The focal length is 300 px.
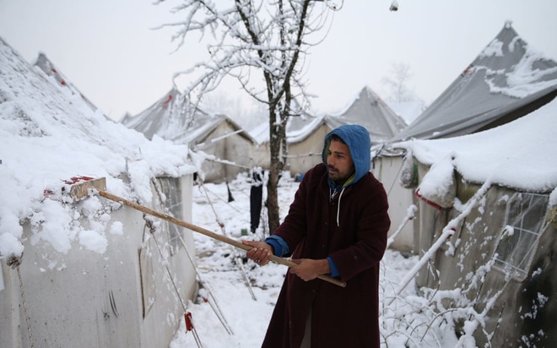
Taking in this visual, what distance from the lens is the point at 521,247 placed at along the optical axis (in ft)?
7.56

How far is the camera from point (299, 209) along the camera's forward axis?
184 centimetres

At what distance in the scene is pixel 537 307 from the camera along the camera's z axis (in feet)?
6.63

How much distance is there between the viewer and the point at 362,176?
1.60 meters

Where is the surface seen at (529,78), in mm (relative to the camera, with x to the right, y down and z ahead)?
(4315, -1632, 5121)

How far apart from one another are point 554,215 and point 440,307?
4.41 feet

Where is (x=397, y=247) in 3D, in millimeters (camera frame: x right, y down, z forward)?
(2529, 1557, 6355)

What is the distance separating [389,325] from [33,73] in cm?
443

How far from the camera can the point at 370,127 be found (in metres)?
13.4

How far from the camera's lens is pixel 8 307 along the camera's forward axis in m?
1.42

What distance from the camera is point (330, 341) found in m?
1.61

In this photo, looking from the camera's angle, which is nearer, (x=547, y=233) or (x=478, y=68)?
(x=547, y=233)

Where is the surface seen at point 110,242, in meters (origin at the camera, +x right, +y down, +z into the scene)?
(-1.12, 0.46, 1.99)

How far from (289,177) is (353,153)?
15.6 m

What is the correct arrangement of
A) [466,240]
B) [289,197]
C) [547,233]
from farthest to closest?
[289,197]
[466,240]
[547,233]

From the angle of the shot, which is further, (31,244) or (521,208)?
(521,208)

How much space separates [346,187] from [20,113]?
7.51 ft

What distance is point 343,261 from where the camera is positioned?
4.86ft

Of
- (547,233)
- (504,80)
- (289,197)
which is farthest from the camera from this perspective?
(289,197)

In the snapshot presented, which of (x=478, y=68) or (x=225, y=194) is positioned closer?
(x=478, y=68)

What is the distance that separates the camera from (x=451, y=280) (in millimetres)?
3293

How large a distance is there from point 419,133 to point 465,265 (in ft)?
12.0

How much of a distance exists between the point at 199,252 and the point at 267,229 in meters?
1.53
